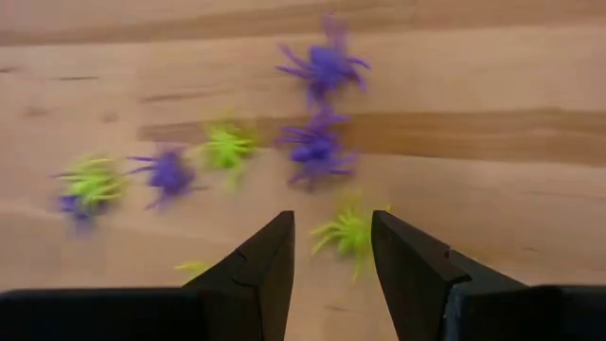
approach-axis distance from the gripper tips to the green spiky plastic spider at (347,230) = 0.010 m.
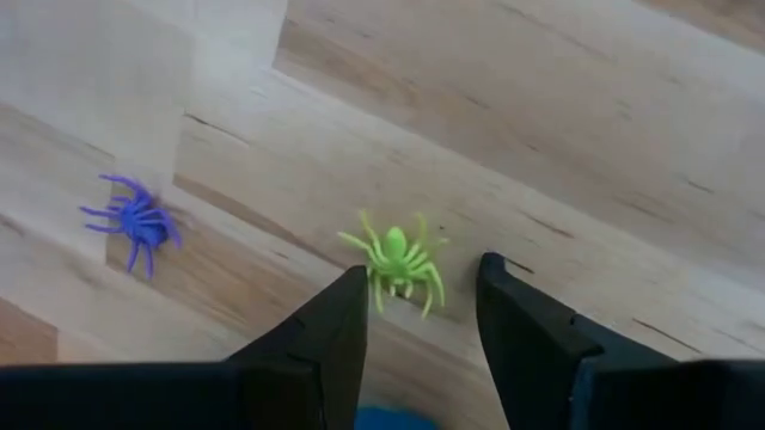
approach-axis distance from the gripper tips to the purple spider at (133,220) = 0.019 m.
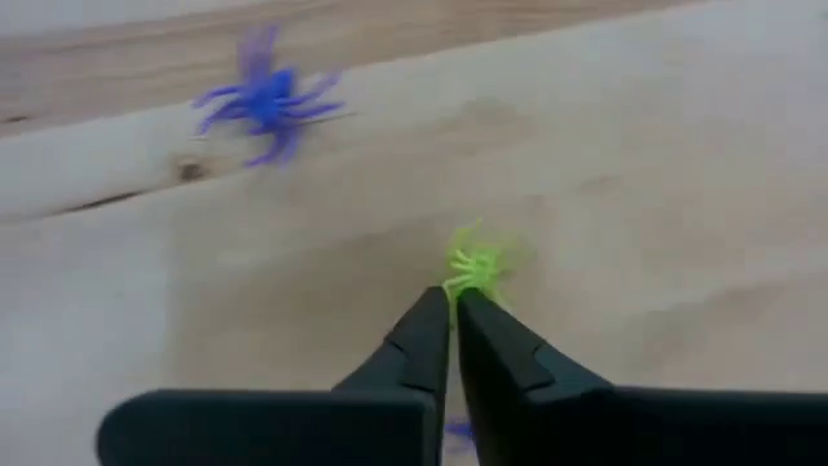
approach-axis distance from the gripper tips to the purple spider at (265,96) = 0.012 m.
